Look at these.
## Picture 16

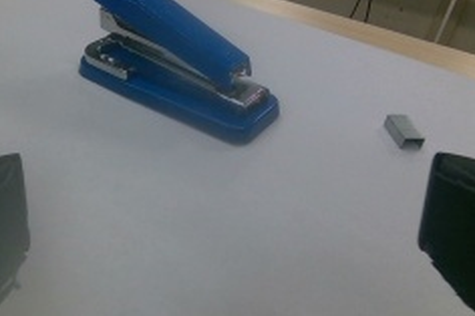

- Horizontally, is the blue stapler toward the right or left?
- left
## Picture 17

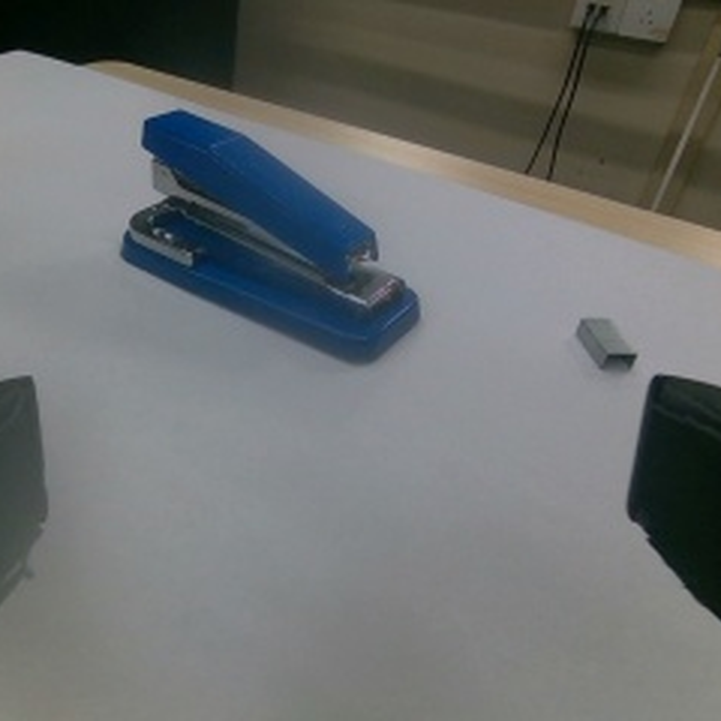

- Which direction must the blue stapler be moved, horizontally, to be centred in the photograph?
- right
